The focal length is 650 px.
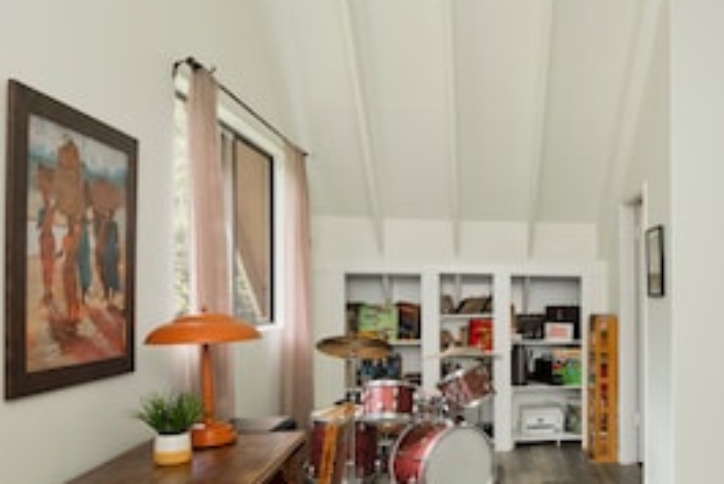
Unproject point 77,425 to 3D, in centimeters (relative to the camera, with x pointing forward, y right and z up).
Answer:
(265, -93, -67)

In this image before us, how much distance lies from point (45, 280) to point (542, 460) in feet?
13.2

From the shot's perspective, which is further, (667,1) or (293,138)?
(293,138)

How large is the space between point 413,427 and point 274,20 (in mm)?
2864

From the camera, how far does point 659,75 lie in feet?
13.3

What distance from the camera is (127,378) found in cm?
299

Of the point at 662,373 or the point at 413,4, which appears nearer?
the point at 662,373

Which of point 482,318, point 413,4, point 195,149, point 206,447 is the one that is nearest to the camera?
point 206,447

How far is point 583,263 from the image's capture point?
18.6ft

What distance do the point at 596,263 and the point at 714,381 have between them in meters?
2.21

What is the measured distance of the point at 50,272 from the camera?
101 inches

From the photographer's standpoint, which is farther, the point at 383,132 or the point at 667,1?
the point at 383,132

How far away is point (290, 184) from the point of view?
5.15 meters

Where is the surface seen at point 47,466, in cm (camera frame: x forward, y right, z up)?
(247, -96, -76)

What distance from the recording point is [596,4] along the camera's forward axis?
4.29 m

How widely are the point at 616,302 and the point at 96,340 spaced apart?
3985mm

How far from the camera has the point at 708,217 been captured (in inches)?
142

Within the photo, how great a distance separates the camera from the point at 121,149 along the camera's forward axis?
300 cm

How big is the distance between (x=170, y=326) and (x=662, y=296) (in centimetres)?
296

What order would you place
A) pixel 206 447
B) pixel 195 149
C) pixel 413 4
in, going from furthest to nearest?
pixel 413 4 → pixel 195 149 → pixel 206 447

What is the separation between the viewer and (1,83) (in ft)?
7.92

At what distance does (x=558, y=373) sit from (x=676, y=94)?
288 cm

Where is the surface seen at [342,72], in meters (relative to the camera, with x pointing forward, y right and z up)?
(5.08, -0.03, 1.21)
